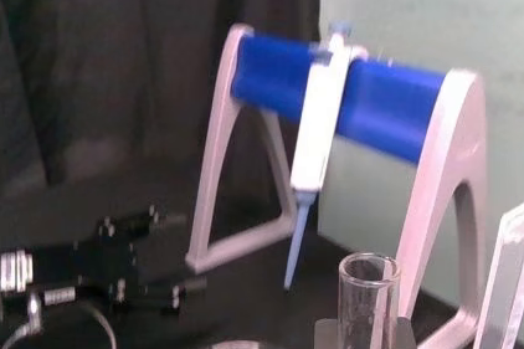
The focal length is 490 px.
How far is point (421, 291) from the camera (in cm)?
56.5
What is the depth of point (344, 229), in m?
1.122
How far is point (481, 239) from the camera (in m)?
0.429
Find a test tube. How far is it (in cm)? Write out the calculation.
Position in the image: (369, 275)
Edge pixels: (339, 343), (392, 344)
Apparent size = √((392 − 339)² + (344 − 343)²) = 53 px
True size ≈ 1.5 cm
Depth = focal length × true size / apparent size = 490 × 1.5 / 53 = 13.9 cm
